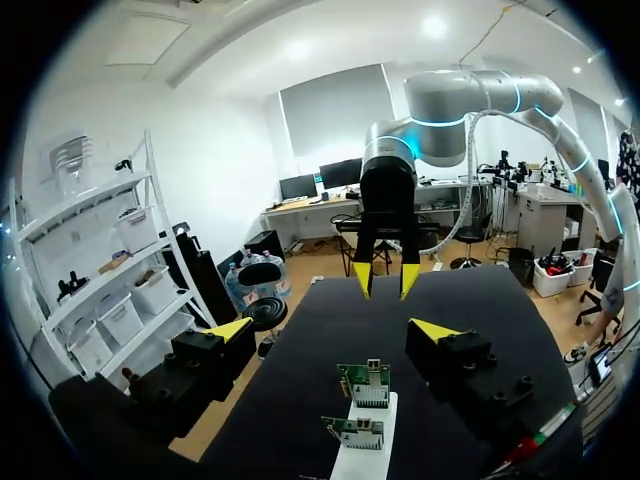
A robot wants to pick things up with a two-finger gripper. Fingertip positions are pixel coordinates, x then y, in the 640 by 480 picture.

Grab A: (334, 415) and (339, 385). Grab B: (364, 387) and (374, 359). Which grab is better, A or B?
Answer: B

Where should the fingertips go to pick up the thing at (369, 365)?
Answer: [[335, 377], [394, 371]]

